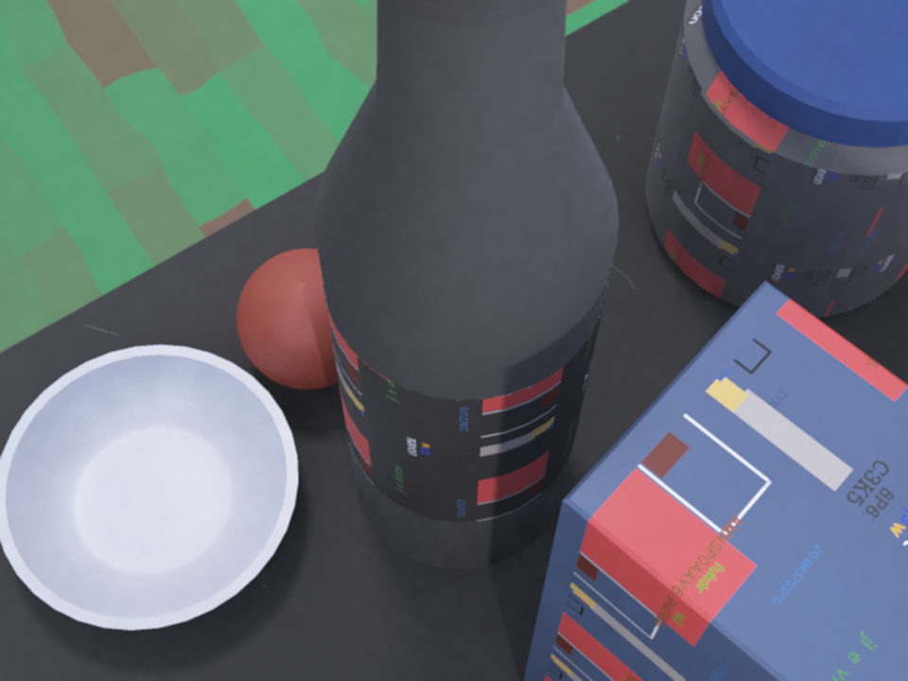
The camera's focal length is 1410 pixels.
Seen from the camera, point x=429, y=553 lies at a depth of 0.38 meters.
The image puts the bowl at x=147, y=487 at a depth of 0.39 meters.
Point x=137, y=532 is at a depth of 0.39 meters.
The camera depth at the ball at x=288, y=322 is 0.38 meters.
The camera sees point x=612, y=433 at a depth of 0.41 meters.
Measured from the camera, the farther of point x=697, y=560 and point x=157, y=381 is point x=157, y=381.
